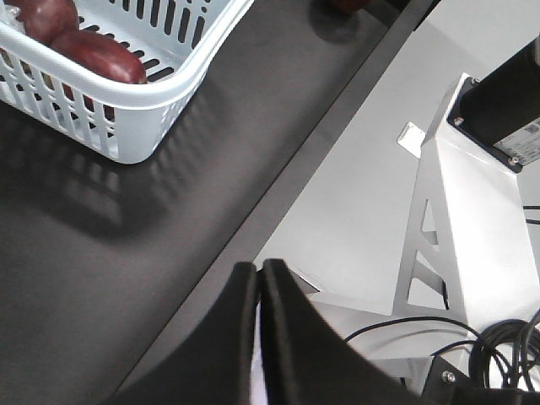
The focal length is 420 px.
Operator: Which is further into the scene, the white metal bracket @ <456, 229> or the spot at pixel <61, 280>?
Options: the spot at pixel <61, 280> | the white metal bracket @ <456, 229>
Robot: the white metal bracket @ <456, 229>
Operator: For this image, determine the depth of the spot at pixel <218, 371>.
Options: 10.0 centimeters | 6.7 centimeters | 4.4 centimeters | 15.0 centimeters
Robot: 6.7 centimeters
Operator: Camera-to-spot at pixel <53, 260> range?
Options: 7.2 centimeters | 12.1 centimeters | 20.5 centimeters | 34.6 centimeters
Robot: 34.6 centimeters
